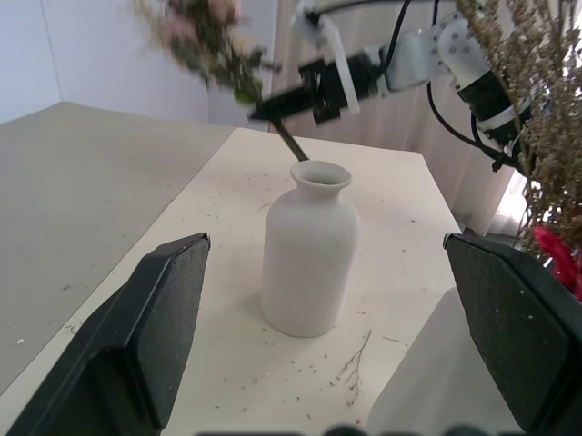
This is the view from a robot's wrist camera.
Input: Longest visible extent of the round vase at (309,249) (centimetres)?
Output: roughly 14.8 cm
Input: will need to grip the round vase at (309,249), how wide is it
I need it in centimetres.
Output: roughly 6.9 cm
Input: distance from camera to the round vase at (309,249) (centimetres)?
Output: roughly 25.8 cm
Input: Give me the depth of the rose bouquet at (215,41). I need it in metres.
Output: roughly 0.328 m
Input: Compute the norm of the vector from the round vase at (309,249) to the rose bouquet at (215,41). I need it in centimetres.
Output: roughly 21.8 cm
